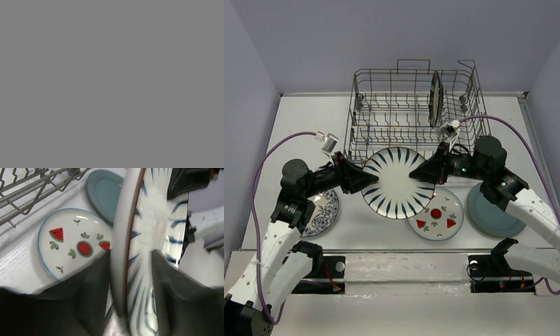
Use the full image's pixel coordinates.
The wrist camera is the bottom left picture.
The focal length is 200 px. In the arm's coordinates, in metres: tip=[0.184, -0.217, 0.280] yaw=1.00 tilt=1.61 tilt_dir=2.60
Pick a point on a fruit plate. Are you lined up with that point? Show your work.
Fruit plate: pixel (73, 248)
Spot straight below the gripper: (20, 330)
Offset right in the picture: about 0.043 m
Offset up in the picture: about 0.170 m
Picture right, in the arm's axes = (cos(yaw), sin(yaw)) = (cos(1.00), sin(1.00)) = (0.540, 0.841)
Picture up, in the arm's axes = (-sin(yaw), cos(yaw)) = (-0.841, 0.540)
Move = offset right * picture right + offset up * picture up = 0.043 * (0.540, 0.841) + 0.170 * (-0.841, 0.540) = (-0.120, 0.128) m
Goal = tip + move = (0.184, -0.217) + (-0.120, 0.128) = (0.064, -0.089) m
Length of the move = sqrt((-0.120)^2 + 0.128^2) = 0.175 m
Lined up (within 0.02 m)? 0.175 >= 0.02, so no
